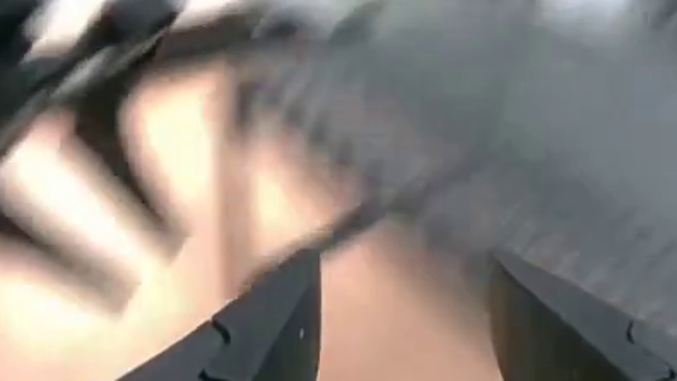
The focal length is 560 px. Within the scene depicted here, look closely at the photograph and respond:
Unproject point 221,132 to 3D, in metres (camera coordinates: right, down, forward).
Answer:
(-0.091, -0.045, 0.436)

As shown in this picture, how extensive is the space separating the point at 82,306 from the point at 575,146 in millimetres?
374

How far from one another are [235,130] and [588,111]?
0.31 metres

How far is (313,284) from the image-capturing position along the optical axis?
0.09 metres

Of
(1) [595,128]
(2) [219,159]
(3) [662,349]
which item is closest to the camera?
(3) [662,349]

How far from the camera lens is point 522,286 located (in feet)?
0.28

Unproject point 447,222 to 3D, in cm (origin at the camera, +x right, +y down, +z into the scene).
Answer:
(7.3, 2.2, 37.1)

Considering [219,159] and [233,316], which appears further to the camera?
[219,159]

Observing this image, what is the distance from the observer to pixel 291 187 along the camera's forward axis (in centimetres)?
39.2

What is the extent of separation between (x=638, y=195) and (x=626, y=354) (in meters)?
0.39

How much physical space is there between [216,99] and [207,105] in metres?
0.01

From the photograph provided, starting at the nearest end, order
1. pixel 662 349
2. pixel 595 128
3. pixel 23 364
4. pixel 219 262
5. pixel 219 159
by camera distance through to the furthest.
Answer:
1. pixel 662 349
2. pixel 23 364
3. pixel 219 262
4. pixel 219 159
5. pixel 595 128

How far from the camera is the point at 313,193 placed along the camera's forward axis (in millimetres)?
387

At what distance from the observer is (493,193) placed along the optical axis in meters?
0.39

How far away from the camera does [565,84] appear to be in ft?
1.72

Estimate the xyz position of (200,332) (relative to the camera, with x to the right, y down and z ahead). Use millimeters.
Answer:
(-18, 18, 72)

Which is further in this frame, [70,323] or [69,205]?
[69,205]

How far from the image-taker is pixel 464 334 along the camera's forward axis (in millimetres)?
303

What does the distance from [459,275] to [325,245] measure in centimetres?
8.4

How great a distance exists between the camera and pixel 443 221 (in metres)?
0.37

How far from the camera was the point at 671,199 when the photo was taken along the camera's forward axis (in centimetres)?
40.3

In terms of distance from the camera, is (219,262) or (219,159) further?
(219,159)
